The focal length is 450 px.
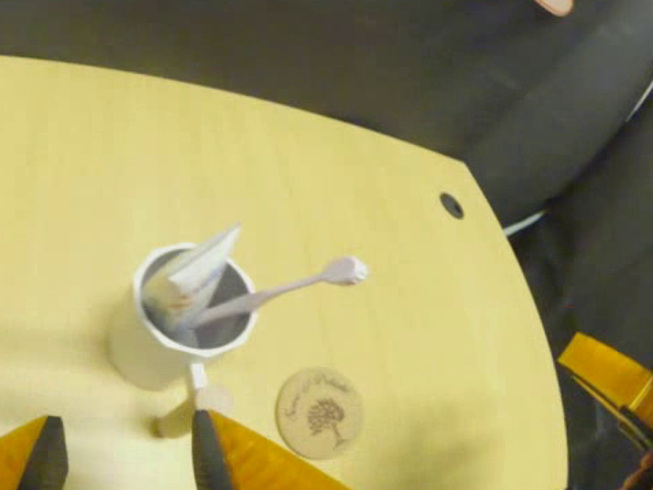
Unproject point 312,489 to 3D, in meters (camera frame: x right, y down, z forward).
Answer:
(0.004, 0.073, 0.103)

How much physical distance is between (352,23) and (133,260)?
506mm

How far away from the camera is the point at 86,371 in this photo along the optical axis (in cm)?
28.3

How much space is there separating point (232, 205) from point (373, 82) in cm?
39.0

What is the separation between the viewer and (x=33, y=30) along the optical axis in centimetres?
43.9

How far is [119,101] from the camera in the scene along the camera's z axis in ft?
1.603

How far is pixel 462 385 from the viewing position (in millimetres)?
510

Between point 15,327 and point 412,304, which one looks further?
point 412,304

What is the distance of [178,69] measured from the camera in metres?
0.576

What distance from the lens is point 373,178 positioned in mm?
661

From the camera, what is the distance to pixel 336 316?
45.7 centimetres

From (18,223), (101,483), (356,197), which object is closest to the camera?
(101,483)

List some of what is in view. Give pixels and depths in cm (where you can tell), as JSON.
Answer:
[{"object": "toothbrush", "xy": [278, 289]}, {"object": "toothpaste tube", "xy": [200, 266], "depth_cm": 20.6}, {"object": "white cup", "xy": [164, 349], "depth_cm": 24.1}, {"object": "round coaster", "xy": [321, 412], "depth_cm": 38.3}]

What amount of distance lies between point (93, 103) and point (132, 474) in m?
0.477

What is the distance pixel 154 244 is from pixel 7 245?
0.137 meters

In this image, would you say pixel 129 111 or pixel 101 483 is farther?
pixel 129 111

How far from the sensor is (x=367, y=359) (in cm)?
44.9

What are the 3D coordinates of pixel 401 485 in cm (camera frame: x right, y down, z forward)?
(10.5, 26.6, 38.6)
